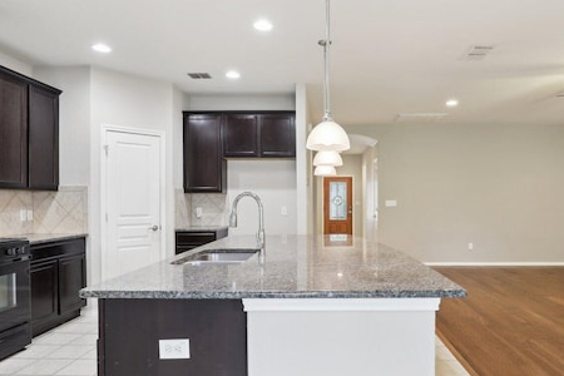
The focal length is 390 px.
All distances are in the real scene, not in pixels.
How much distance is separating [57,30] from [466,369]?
13.9 ft

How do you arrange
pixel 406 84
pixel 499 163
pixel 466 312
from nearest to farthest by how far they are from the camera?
pixel 466 312
pixel 406 84
pixel 499 163

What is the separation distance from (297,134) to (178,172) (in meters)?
1.56

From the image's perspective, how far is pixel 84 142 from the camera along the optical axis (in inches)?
169

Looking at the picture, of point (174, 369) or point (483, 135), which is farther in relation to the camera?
point (483, 135)

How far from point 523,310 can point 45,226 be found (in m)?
5.19

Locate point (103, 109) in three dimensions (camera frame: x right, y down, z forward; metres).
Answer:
(-1.90, -0.84, 4.40)

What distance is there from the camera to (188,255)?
2497mm

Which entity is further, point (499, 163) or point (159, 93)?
point (499, 163)

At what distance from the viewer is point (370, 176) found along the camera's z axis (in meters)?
8.03

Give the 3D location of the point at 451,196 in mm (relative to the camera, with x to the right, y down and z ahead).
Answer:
(3136, 152, 6890)

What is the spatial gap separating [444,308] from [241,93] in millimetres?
3640

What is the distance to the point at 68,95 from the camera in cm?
436

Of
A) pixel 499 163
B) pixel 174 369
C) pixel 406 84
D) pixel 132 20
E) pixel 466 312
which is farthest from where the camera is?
pixel 499 163

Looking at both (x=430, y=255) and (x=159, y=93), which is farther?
(x=430, y=255)

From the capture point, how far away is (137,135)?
4.60 m

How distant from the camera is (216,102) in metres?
5.31

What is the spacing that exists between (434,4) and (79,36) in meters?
2.99

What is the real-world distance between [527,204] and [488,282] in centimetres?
228

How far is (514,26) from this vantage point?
3.09m

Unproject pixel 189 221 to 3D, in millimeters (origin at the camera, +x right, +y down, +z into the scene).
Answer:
(-1196, 444, 5226)

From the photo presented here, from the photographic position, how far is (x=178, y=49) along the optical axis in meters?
3.81

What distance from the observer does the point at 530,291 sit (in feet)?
15.9
